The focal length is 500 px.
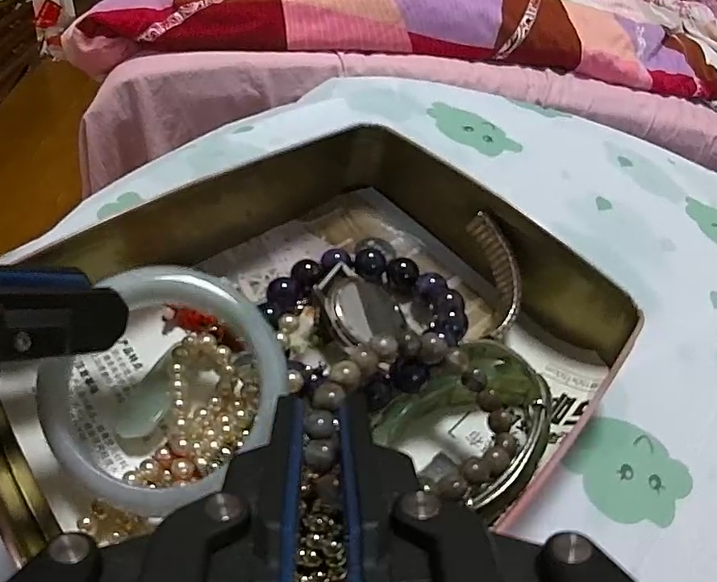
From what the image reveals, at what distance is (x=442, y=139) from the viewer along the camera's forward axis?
0.948 ft

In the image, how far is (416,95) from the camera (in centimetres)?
32.5

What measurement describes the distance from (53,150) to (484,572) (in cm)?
163.2

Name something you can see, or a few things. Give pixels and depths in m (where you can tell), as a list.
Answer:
- green bangle [459,381]
- patchwork quilt [410,2]: 0.732 m
- tin [378,155]: 0.226 m
- pearl strand [201,389]
- purple bead bracelet [410,276]

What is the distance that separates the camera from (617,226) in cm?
25.8

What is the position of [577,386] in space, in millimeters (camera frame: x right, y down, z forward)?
(85, 37, 176)

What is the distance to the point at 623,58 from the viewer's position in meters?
0.83

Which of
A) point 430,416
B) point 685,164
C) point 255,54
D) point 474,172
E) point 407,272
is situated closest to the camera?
point 430,416

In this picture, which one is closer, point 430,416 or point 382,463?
point 382,463

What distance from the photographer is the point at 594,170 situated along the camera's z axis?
0.957 feet

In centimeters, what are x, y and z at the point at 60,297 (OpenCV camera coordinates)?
(-7.6, 0.2, 11.0)

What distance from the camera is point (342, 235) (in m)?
0.23

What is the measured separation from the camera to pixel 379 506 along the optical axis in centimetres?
8.1

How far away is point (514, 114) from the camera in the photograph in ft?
1.07

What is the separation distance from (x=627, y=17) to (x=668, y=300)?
1.05m

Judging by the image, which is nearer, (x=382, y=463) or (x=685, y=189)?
(x=382, y=463)

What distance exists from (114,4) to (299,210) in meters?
0.76
